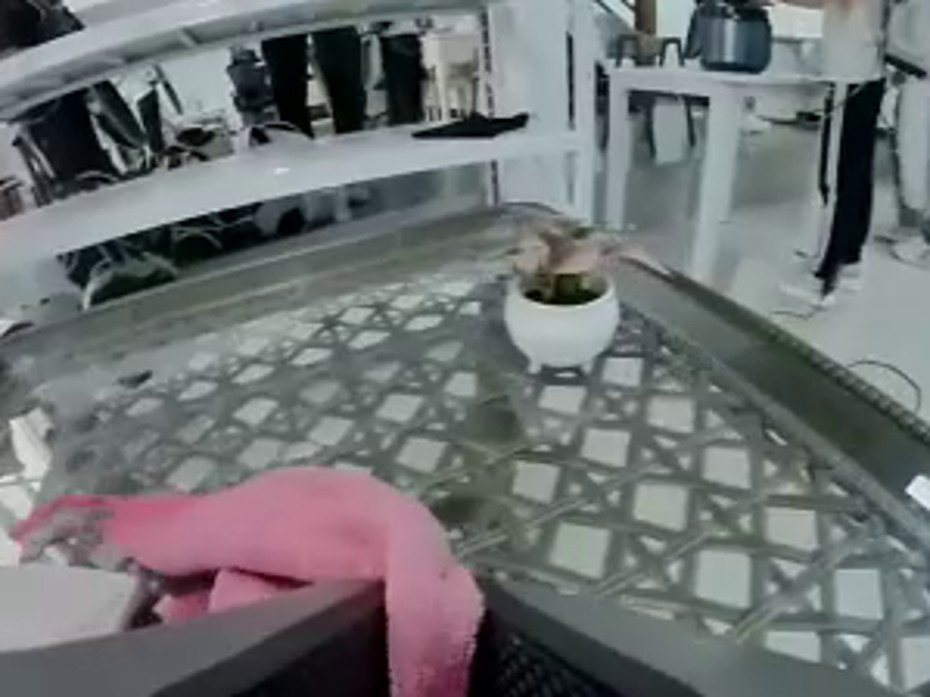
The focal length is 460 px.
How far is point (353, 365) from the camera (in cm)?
31.0
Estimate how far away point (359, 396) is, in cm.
28.1
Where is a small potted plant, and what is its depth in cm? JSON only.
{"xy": [558, 312], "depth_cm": 23.3}
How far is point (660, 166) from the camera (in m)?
2.316
